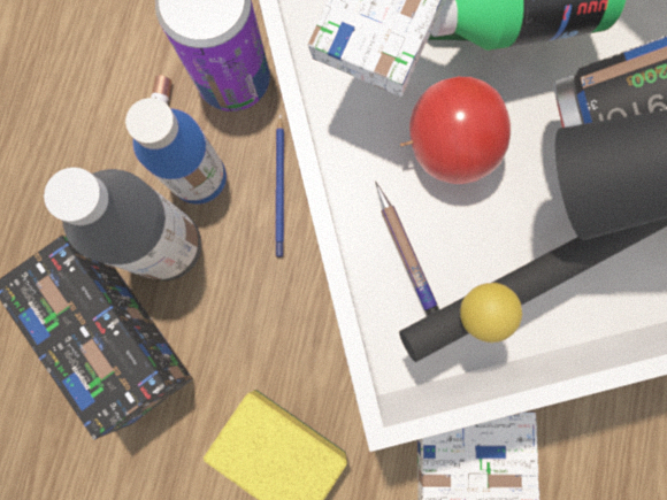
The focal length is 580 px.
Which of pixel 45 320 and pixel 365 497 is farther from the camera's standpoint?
pixel 365 497

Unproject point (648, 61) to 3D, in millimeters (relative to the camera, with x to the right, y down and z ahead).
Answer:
(213, -127, 391)

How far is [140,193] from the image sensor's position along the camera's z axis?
1.216 feet

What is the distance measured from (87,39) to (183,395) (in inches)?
12.89

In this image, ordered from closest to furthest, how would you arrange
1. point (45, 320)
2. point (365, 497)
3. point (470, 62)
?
point (45, 320) → point (365, 497) → point (470, 62)

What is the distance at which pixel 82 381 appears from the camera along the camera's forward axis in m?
0.409

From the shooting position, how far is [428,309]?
475 millimetres

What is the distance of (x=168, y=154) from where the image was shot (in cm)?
40.0

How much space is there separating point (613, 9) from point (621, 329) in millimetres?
252

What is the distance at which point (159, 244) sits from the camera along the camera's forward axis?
397 millimetres

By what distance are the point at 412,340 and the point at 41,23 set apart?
17.13 inches

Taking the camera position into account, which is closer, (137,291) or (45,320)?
(45,320)

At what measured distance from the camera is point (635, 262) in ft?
1.610

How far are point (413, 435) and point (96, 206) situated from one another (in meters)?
0.213

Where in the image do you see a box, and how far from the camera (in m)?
[481,468], 0.443 m

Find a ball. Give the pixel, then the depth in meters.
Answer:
(491,313), 0.367 meters

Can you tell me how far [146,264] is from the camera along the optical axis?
41.2 cm

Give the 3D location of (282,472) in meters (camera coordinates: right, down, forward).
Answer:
(-0.038, 0.166, 0.436)

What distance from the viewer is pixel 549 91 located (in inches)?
20.27

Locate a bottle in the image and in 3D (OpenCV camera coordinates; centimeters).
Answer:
[123, 222], at (-12.7, -1.7, 35.6)
